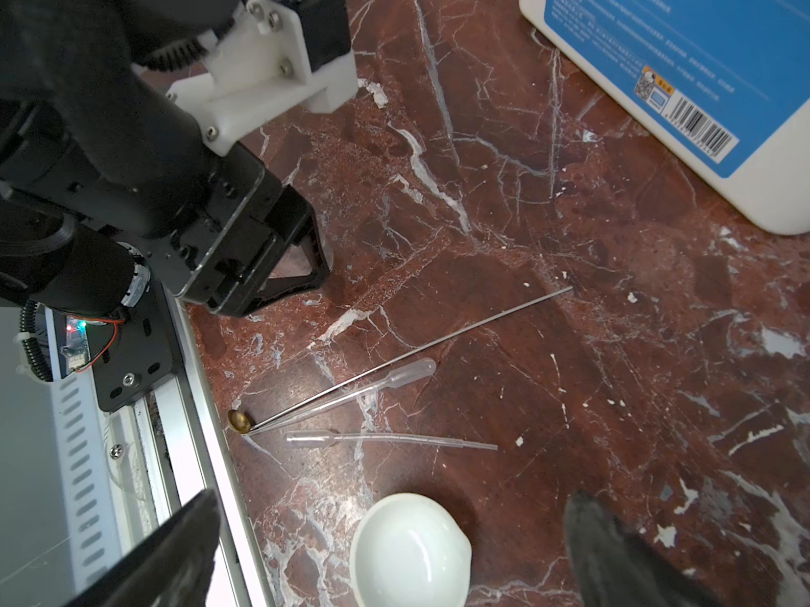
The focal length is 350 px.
Where is the small white dish at x=408, y=549 relative to my fingertips, in my own frame? [m]
right 0.014, down 0.119, forward 0.058
